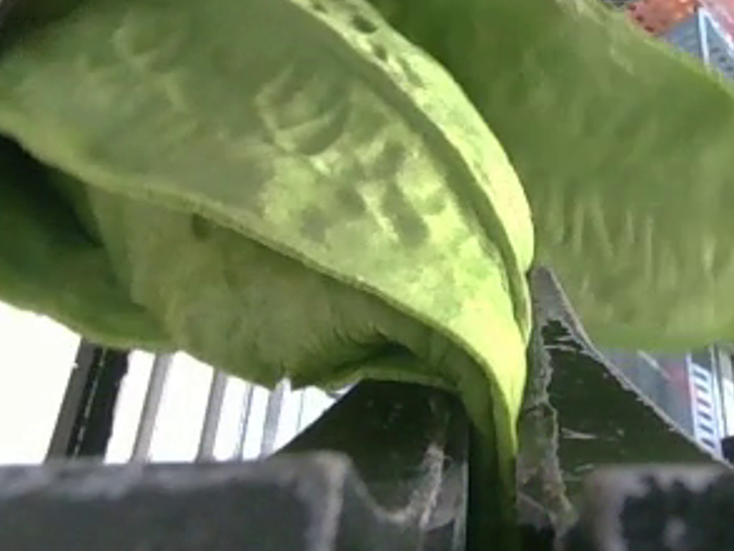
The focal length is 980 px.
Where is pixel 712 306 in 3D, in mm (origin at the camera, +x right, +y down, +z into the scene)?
(55, 5, 151)

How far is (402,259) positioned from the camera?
3.82 inches

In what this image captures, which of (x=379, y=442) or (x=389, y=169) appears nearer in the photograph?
(x=379, y=442)

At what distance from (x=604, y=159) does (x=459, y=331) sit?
0.076 meters

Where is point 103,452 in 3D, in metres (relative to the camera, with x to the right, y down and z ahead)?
(-0.100, 0.067, 0.407)

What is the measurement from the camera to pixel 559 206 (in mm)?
155

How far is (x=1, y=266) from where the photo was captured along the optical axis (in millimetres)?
133

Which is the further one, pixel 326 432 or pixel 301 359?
pixel 301 359

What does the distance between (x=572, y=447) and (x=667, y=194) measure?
88 mm

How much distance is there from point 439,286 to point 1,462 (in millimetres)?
323

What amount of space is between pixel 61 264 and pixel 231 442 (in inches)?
12.84

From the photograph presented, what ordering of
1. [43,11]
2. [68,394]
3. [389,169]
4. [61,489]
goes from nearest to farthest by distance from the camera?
[61,489]
[389,169]
[43,11]
[68,394]

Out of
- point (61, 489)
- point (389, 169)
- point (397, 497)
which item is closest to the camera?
point (61, 489)

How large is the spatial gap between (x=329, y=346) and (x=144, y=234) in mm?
28

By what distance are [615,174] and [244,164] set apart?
7.6cm

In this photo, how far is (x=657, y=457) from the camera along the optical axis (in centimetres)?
7.7

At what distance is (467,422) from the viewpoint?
9.2cm

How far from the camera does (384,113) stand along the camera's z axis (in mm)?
109

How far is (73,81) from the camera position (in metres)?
0.118

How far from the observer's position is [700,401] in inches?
30.25

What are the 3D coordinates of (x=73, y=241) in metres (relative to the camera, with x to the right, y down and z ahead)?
(-0.037, -0.005, 0.132)

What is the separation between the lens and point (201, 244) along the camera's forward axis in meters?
0.115

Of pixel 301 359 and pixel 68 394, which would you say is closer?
pixel 301 359
